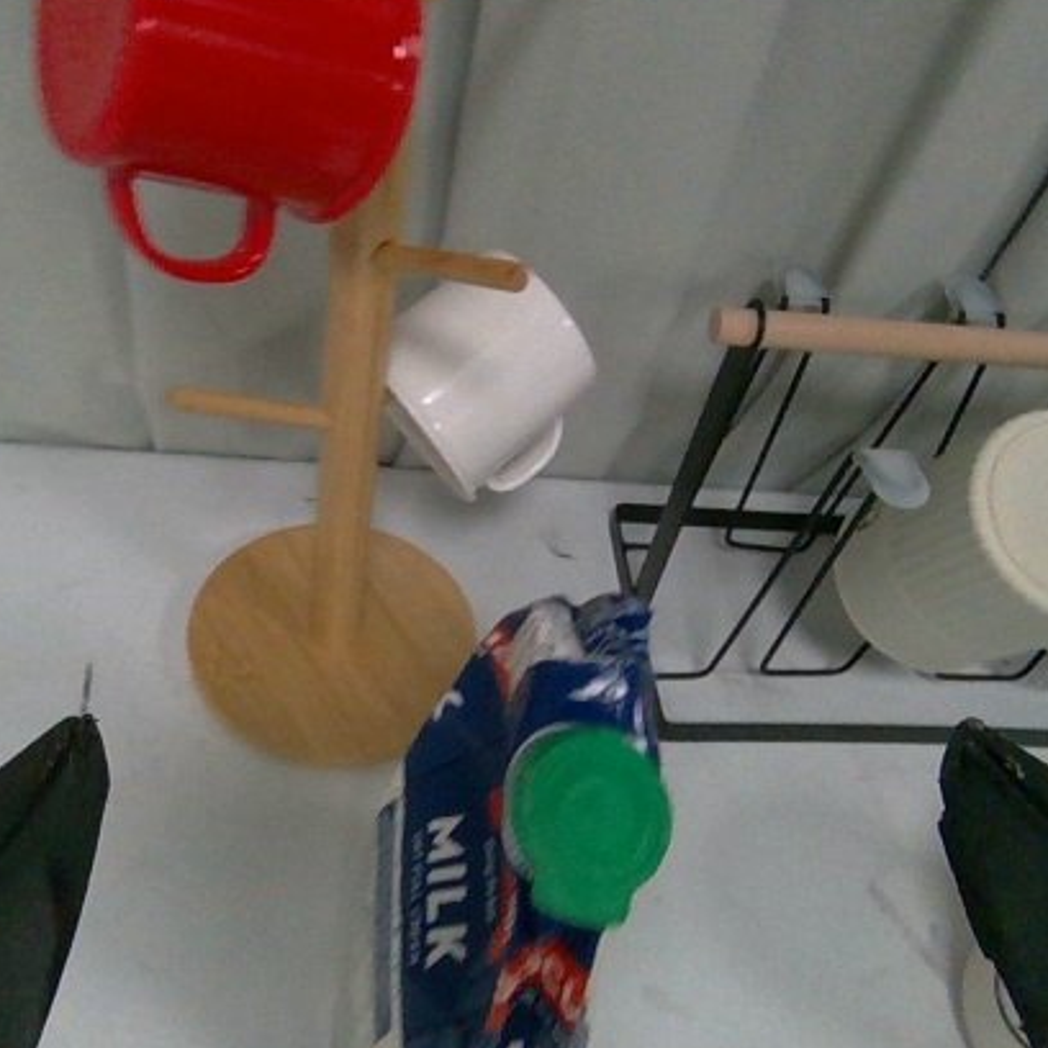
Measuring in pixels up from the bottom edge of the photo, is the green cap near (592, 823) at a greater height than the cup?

No.

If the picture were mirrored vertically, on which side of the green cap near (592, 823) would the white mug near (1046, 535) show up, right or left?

Right.

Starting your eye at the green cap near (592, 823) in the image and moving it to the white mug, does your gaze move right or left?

Right.

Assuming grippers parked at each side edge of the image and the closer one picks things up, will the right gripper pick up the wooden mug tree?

No.

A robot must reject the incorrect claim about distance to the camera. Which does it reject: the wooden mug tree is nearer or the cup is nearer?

The wooden mug tree is nearer.

